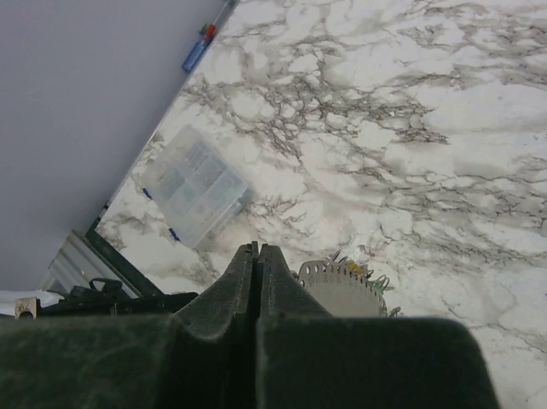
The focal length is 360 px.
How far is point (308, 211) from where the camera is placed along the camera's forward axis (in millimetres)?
511

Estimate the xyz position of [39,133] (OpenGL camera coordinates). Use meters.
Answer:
(-0.429, 0.130, -0.660)

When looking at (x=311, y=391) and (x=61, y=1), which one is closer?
(x=311, y=391)

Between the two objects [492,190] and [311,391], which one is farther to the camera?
[492,190]

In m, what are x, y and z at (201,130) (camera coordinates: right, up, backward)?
(-0.138, 0.140, -0.691)

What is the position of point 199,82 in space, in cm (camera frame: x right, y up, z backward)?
(-15.4, 25.5, -75.3)

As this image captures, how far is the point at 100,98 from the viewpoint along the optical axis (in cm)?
71.6

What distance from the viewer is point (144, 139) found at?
0.81m

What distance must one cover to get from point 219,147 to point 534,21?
0.49 m

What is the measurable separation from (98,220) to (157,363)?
80.8 centimetres

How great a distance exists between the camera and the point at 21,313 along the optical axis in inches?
7.05

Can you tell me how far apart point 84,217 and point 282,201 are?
19.06 inches

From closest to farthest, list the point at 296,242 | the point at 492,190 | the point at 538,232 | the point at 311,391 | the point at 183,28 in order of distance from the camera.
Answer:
the point at 311,391 → the point at 538,232 → the point at 492,190 → the point at 296,242 → the point at 183,28

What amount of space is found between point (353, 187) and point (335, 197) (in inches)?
1.08

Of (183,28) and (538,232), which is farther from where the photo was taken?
(183,28)

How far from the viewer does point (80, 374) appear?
3.0 cm

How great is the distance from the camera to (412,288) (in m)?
0.41

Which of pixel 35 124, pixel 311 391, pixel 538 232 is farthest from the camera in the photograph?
pixel 35 124

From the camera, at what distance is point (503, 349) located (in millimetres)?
347

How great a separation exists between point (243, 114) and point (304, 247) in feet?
0.94

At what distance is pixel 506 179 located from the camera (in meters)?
0.40

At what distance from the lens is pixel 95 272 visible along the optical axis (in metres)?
0.69

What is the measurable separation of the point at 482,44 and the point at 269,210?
37.0 cm
